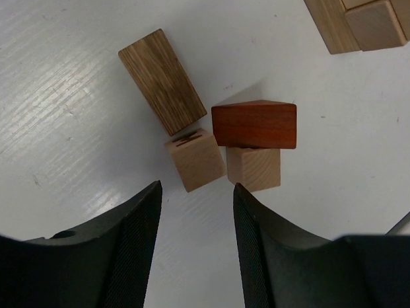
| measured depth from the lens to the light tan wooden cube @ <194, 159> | 6.5 inches. |
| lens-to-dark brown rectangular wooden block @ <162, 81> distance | 6.3 inches. |
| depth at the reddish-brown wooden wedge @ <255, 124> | 6.9 inches. |
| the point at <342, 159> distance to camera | 9.3 inches. |
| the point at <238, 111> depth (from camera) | 7.0 inches. |
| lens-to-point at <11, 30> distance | 5.6 inches. |
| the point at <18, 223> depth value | 6.6 inches. |
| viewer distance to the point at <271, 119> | 6.7 inches. |
